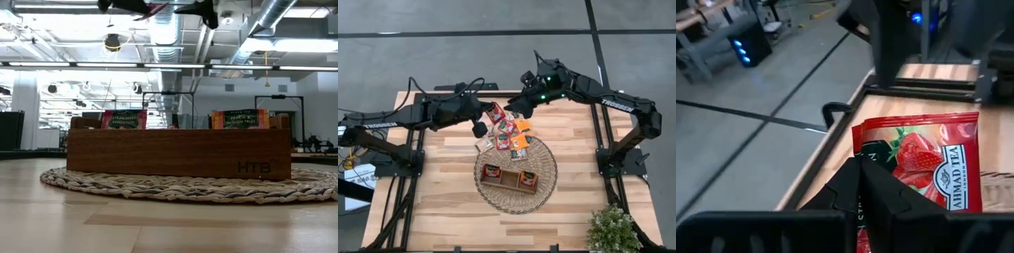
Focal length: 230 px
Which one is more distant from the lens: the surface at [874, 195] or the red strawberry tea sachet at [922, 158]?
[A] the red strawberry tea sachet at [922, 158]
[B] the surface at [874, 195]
A
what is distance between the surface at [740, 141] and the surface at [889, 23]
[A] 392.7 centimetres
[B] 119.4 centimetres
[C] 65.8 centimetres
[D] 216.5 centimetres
D
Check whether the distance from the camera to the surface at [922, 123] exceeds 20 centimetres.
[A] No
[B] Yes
A
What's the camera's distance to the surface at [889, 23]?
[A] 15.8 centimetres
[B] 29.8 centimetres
A
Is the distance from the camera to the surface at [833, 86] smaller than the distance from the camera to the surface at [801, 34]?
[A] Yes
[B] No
A
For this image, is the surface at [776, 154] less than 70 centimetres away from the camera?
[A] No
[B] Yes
A
